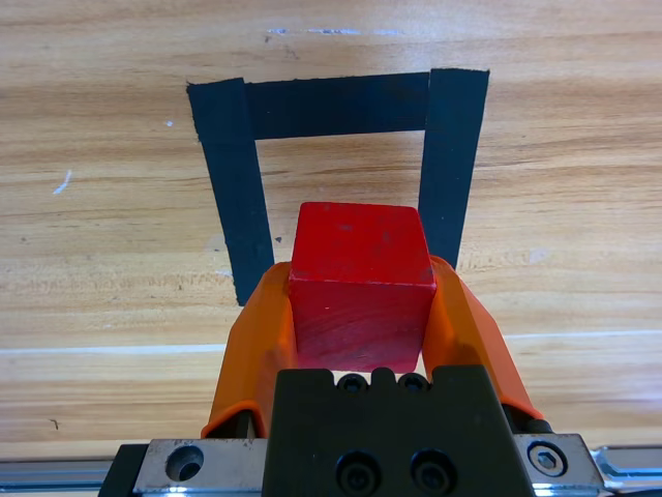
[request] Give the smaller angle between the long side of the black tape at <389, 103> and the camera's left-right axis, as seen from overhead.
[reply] 3 deg
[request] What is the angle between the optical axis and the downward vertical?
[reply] 35 deg
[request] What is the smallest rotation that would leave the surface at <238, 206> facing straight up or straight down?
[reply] 0 deg
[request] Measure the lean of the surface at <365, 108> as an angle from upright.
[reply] 90 deg
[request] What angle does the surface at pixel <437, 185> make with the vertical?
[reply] 90 deg
